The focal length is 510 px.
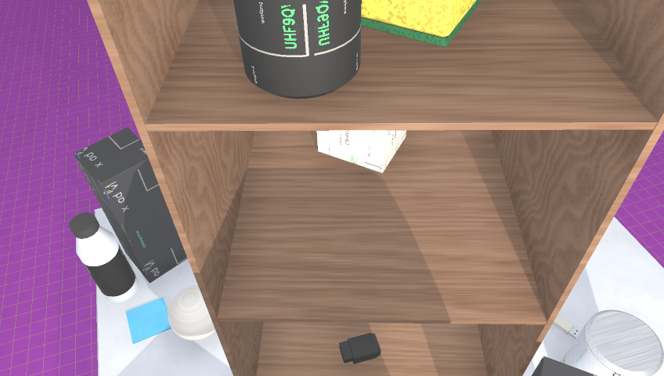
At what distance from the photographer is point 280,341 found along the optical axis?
0.638 meters

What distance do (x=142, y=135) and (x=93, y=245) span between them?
1.270 ft

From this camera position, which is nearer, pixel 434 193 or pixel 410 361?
pixel 434 193

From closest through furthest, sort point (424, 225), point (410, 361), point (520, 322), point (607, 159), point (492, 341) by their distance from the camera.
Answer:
point (607, 159), point (520, 322), point (424, 225), point (492, 341), point (410, 361)

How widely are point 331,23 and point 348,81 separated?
0.042m

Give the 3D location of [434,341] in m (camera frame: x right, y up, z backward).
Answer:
(0.127, -0.190, -0.633)

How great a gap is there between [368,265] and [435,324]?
235 millimetres

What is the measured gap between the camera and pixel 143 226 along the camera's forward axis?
64.4 centimetres

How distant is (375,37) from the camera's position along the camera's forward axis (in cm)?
33.3

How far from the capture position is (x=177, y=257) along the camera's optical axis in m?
0.718

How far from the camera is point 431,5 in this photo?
1.012ft

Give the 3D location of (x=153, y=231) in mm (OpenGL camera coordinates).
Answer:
(-231, -56, -660)

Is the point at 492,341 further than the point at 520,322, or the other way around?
the point at 492,341

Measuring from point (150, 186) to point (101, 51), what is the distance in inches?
89.45

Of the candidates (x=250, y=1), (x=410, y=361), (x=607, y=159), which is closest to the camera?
(x=250, y=1)

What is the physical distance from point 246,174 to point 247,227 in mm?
74

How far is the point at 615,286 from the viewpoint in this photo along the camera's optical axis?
686mm

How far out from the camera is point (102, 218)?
2.605 ft

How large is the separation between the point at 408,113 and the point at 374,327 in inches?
16.89

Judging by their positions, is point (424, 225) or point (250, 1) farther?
point (424, 225)

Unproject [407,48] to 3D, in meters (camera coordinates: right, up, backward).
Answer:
(0.048, 0.089, -0.324)

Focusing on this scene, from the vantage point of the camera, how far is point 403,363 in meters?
0.614

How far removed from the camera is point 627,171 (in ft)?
0.974
